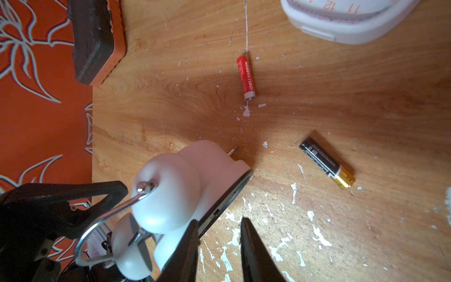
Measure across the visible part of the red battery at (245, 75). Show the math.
True span ≈ 4.9 cm
Edges: (241, 56), (250, 99)
Span in the image = √((250 - 241)² + (99 - 56)²) = 44 px
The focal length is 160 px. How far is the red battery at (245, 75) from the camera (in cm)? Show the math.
Depth = focal length · true span / span in the image = 160 · 4.9 / 44 = 17.8 cm
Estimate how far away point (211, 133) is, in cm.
23.3
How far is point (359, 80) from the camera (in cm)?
13.5
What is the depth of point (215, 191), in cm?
12.2
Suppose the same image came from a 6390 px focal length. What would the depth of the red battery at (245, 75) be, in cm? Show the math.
Depth = focal length · true span / span in the image = 6390 · 4.9 / 44 = 711.6 cm
